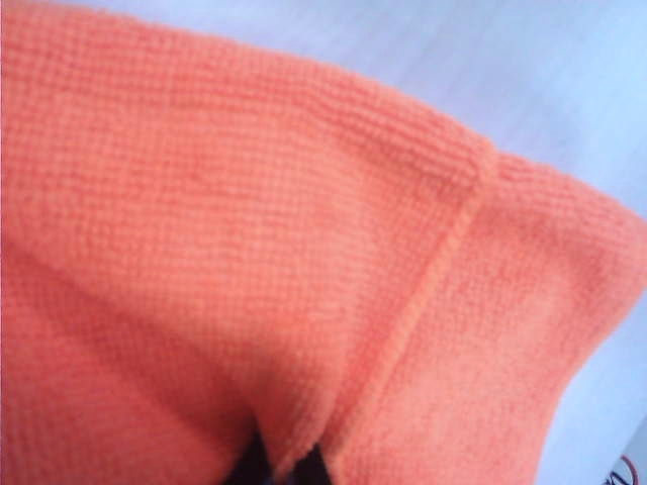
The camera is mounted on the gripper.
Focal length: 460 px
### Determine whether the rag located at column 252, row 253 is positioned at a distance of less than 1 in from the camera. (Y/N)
N

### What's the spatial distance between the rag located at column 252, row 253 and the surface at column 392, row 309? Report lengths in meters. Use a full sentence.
Going straight from the rag located at column 252, row 253 to the surface at column 392, row 309 covers 0.036 m.

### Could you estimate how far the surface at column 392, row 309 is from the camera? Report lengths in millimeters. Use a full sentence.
The surface at column 392, row 309 has a depth from the camera of 102 mm.

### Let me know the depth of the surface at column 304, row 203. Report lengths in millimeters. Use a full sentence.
The surface at column 304, row 203 appears at a camera distance of 88 mm.

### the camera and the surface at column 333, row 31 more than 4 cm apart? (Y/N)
Y

